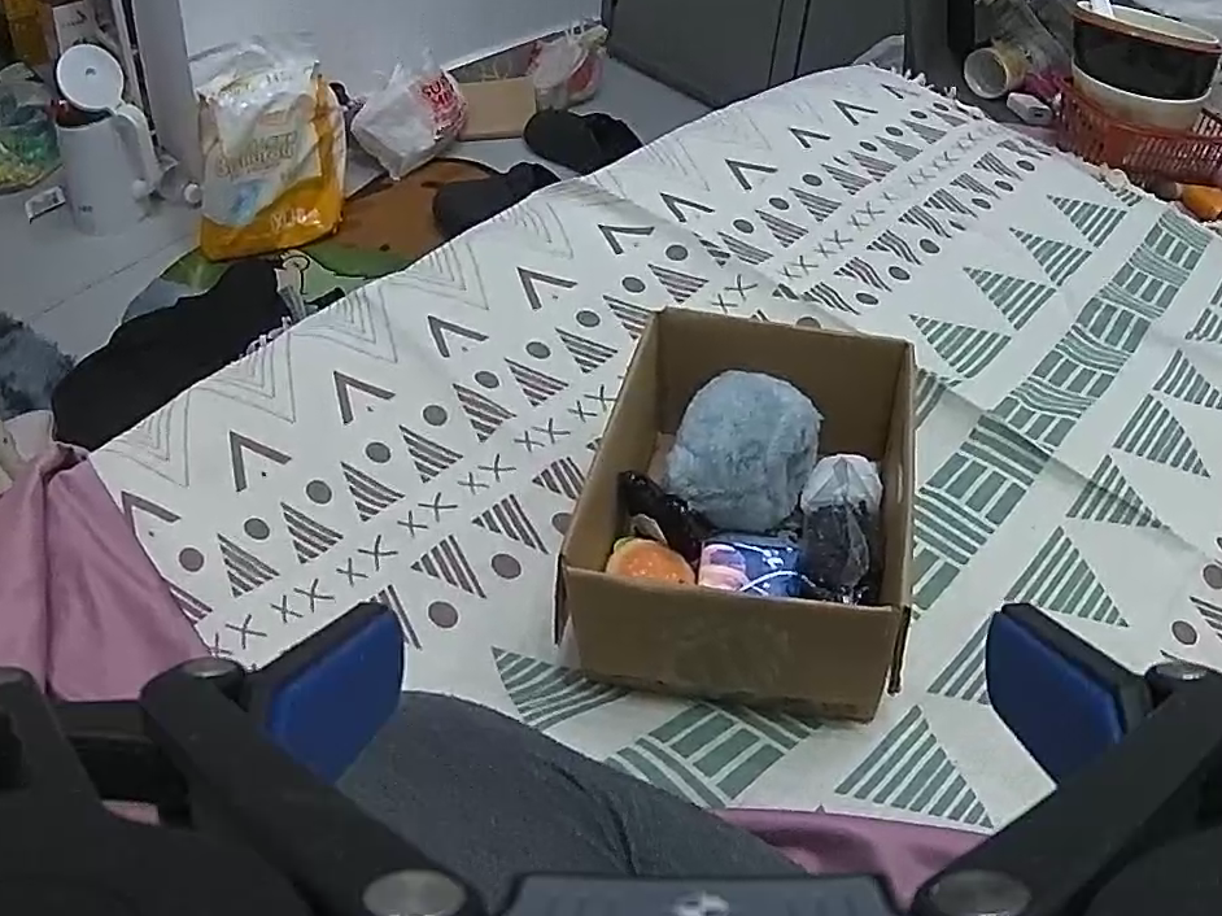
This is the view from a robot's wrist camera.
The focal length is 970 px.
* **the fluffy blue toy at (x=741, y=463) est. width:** 7.5 centimetres
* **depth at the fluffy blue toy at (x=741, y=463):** 49.4 centimetres
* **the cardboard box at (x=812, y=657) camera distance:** 41.4 centimetres
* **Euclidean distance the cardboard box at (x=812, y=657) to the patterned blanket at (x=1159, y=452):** 33.3 centimetres
